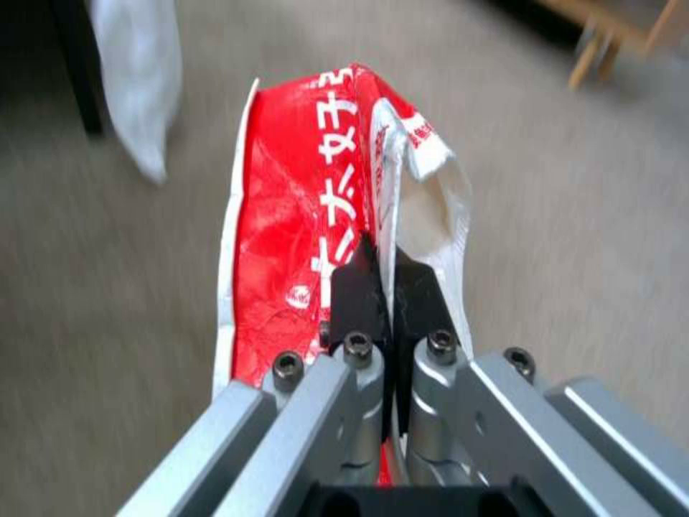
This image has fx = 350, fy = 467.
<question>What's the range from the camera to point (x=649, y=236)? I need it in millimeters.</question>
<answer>734 mm</answer>
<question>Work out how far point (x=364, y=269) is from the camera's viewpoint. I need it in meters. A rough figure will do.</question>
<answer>0.12 m</answer>
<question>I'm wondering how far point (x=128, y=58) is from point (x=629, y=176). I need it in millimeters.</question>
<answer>1082 mm</answer>
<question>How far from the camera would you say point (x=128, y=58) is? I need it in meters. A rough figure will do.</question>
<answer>0.49 m</answer>
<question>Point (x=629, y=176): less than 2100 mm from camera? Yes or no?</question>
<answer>yes</answer>
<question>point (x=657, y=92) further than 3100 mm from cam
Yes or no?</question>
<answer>no</answer>
